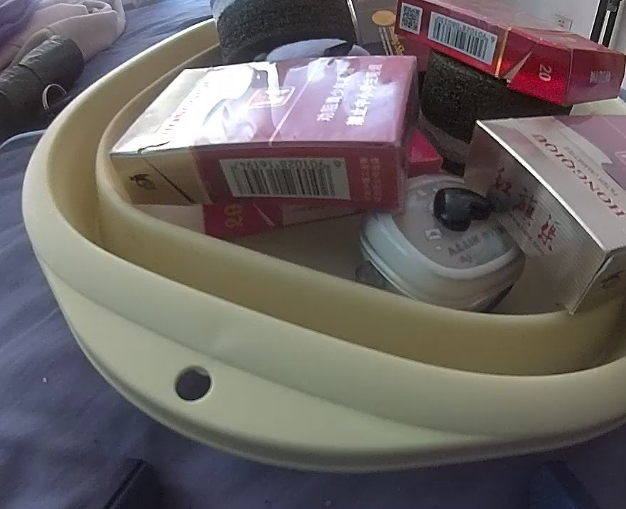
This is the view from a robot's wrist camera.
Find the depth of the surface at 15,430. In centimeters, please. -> about 10.9 cm
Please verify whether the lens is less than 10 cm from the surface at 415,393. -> yes
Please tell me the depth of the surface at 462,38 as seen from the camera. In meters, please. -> about 0.134 m
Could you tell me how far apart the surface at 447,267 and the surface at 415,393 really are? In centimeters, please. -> about 3.8 cm
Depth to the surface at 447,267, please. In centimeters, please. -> about 9.5 cm
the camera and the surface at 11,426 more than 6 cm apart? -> yes
